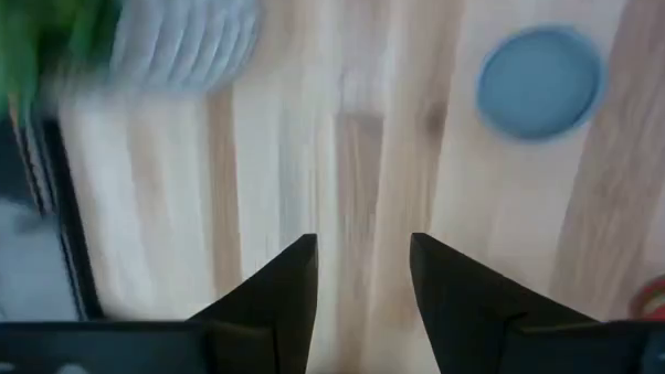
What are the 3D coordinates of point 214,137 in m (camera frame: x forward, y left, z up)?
(0.327, 0.108, 0.046)

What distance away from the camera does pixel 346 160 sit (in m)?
0.289

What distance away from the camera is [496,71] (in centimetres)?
23.3

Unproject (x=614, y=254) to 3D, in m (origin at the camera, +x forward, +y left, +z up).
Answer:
(0.243, -0.193, -0.046)

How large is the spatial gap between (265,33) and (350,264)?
8.06 inches

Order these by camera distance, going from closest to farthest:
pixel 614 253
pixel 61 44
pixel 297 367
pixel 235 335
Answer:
1. pixel 235 335
2. pixel 297 367
3. pixel 61 44
4. pixel 614 253

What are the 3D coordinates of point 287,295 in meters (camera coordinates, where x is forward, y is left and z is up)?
(0.067, 0.008, -0.020)

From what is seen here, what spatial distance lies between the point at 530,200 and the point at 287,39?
21.5 centimetres

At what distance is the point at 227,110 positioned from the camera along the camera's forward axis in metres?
0.314

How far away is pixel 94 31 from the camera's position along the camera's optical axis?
17.5 centimetres

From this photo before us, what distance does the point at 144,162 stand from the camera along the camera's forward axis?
367 millimetres

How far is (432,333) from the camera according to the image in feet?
0.294

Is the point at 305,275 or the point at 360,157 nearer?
the point at 305,275

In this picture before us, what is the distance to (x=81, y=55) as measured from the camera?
183 millimetres

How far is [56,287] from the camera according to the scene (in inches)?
18.10

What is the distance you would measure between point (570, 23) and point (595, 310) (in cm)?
19.9

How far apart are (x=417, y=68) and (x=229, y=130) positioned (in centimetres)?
17.0

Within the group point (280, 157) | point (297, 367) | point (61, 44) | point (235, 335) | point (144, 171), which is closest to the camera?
point (235, 335)

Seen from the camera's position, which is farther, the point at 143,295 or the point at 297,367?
the point at 143,295

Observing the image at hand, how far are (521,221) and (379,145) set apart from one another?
117mm

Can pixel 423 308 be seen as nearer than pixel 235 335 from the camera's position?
No

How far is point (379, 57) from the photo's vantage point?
0.842 ft

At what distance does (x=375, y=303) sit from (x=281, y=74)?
0.214 metres
